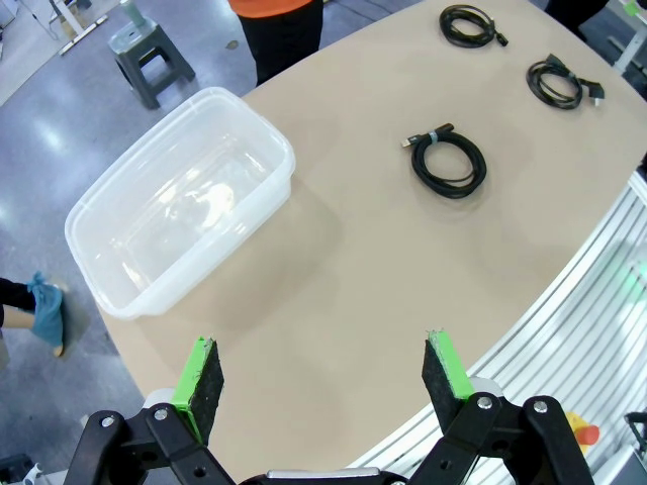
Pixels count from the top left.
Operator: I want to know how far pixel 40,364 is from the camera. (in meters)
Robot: 1.421 meters
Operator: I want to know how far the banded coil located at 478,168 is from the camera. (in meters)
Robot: 0.531 meters
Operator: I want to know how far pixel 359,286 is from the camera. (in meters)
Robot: 0.515 meters
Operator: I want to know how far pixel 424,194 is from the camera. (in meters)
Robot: 0.548 meters
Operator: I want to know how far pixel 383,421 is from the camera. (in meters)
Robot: 0.454 meters
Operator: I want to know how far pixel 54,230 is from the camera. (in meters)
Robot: 1.640 meters
